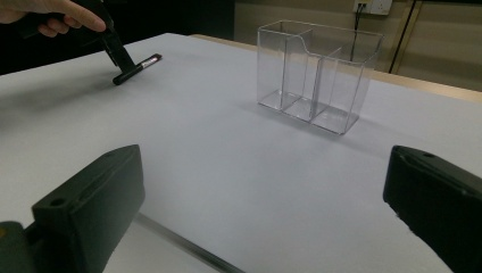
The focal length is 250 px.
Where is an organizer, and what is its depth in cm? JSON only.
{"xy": [316, 58], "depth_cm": 25.7}
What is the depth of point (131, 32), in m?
0.925
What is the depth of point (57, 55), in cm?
76.6
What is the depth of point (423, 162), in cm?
7.5
